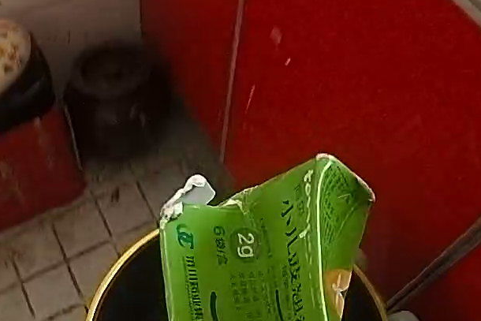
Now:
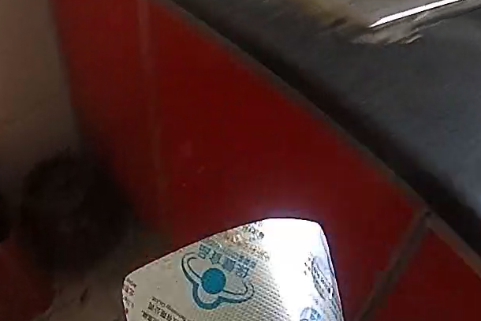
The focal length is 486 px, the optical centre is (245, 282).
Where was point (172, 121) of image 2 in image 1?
[266, 3]
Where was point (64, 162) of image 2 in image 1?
[119, 48]
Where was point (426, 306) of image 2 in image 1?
out of view
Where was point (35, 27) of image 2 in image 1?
out of view
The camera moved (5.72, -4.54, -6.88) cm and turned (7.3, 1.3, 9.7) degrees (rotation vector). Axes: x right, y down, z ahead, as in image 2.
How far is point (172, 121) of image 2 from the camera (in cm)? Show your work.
Same point in image 1: (266, 3)
Lens distortion: too large to triangulate
Depth ~ 58.8 cm
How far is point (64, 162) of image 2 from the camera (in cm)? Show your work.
Same point in image 1: (119, 48)
Lens distortion: too large to triangulate
Depth ~ 98.9 cm
